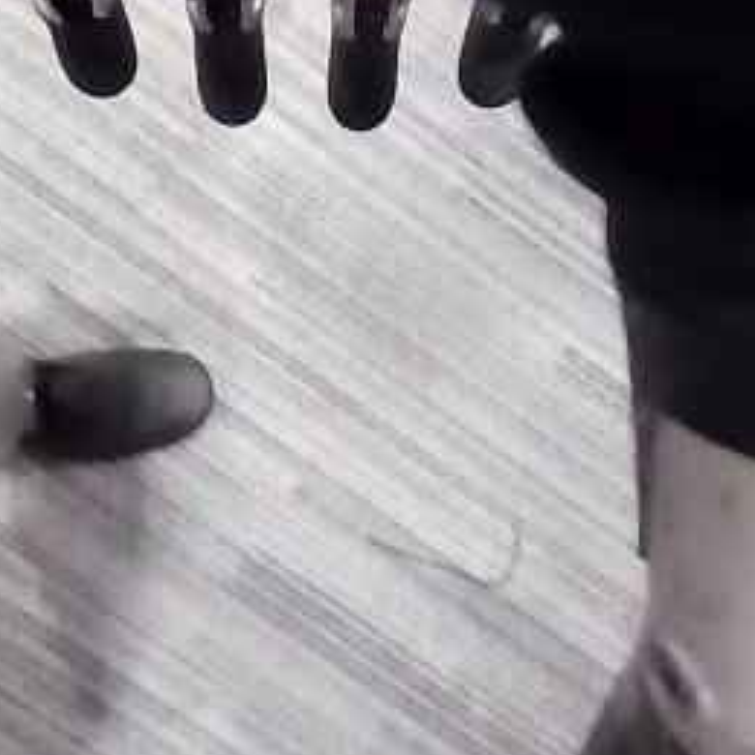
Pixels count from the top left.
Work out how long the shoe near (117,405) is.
It comes to about 4.3 in.
